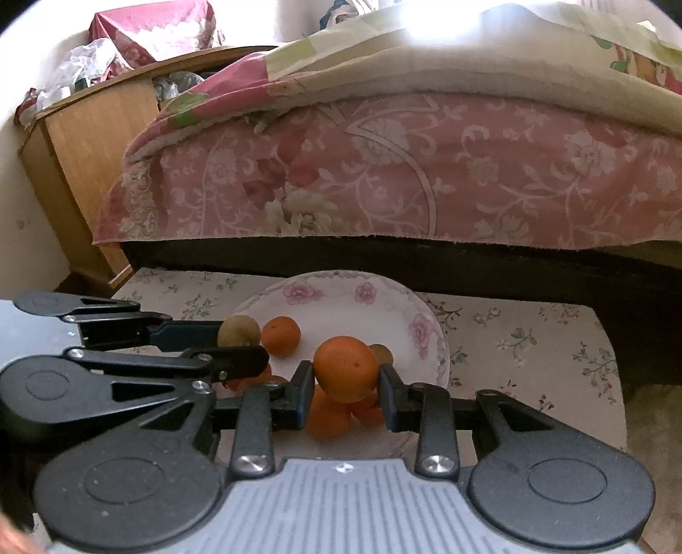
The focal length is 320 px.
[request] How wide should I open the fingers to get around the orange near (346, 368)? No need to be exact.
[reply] 27mm
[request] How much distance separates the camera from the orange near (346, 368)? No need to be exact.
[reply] 133mm
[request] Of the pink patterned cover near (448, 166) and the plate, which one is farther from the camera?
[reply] The plate
